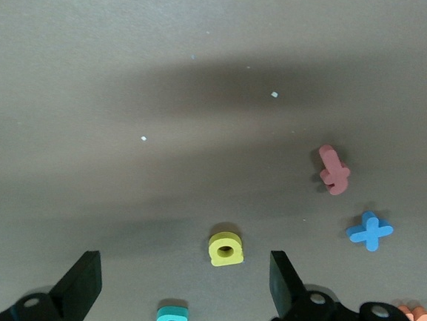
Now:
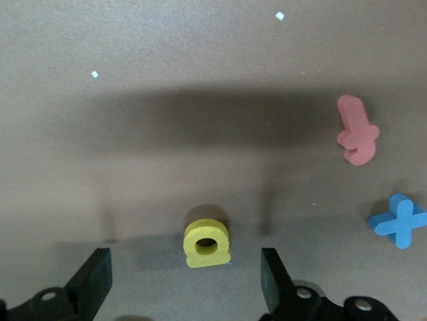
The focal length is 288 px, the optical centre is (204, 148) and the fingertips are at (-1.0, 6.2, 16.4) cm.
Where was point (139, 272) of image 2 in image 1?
[177, 268]
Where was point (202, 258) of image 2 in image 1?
[222, 259]
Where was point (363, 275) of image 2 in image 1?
[344, 269]
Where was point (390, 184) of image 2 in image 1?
[362, 205]
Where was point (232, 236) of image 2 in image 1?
[244, 243]
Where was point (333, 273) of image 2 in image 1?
[321, 268]
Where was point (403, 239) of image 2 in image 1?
[372, 244]
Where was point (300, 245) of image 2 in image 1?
[295, 248]
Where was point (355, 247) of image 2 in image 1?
[336, 250]
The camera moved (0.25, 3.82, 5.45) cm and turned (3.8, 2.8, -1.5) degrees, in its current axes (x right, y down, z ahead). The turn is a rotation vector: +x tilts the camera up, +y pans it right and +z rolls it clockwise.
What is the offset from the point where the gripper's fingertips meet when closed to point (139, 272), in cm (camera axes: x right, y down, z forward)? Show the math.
Same point in image 1: (177, 268)
Lens distortion: small
Corrected for the turn = (177, 268) rotated by (-3.8, -2.8, 1.5) degrees = (158, 291)
Shift in x = 158 - 139 = 19 px
Pixels from centre = 158 - 204 = -46 px
Depth = (focal length × move right - pixels from centre × move ahead) / shift = (288 × 0.25 - (-46) × 5.45) / 19 = (72 - (-250.7)) / 19 = 322.7 / 19 = 17.0 cm
Right of the camera = (x - centre x) × depth / focal length = (139 - 204) × 17.0 / 288 = -3.8 cm
Down from the camera = (y - centre y) × depth / focal length = (272 - 148) × 17.0 / 288 = 7.3 cm
Offset = (right, down, depth) - fingertips = (-3.8, 7.3, 17.0) - (-1.0, 6.2, 16.4) = (-2.8, 1.1, 0.6) cm
Between the fingers? maybe
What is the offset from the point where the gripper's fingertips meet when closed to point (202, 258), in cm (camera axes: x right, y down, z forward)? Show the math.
Same point in image 1: (222, 259)
Lens distortion: small
Corrected for the turn = (222, 259) rotated by (-3.8, -2.8, 1.5) degrees = (205, 282)
Shift in y = 282 - 258 = 24 px
Pixels from centre = 282 - 148 = 134 px
Depth = (focal length × move down - pixels from centre × move ahead) / shift = (288 × 3.82 - 134 × 5.45) / 24 = (1100.16 - 730.3) / 24 = 369.86 / 24 = 15.4 cm
Right of the camera = (x - centre x) × depth / focal length = (202 - 204) × 15.4 / 288 = -0.1 cm
Down from the camera = (y - centre y) × depth / focal length = (258 - 148) × 15.4 / 288 = 5.9 cm
Offset = (right, down, depth) - fingertips = (-0.1, 5.9, 15.4) - (-1.0, 6.2, 16.4) = (0.9, -0.3, -1.0) cm
Between the fingers? yes
